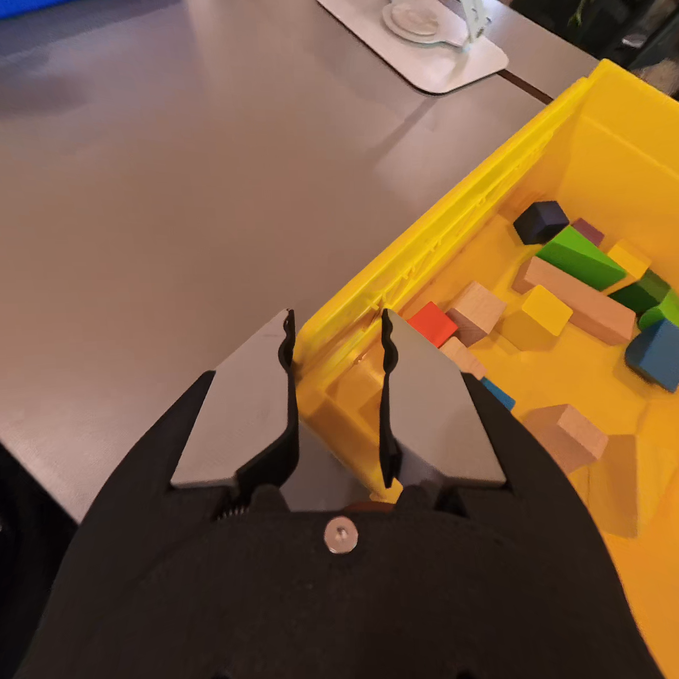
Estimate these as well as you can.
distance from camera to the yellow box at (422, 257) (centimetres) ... 15.1
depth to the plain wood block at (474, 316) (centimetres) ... 19.3
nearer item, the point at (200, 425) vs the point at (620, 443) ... point at (200, 425)
